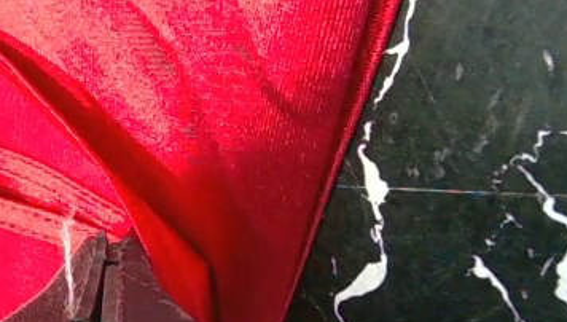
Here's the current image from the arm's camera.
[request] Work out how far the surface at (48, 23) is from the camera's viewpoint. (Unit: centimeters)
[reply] About 16cm from the camera.
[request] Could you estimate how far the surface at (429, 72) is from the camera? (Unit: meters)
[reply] Somewhere near 0.10m.
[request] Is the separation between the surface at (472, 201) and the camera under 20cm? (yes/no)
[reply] Yes.
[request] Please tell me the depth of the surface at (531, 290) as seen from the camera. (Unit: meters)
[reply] 0.10m or so.
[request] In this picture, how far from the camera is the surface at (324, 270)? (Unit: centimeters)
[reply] 12cm, roughly.
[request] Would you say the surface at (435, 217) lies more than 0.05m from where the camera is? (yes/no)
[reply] Yes.
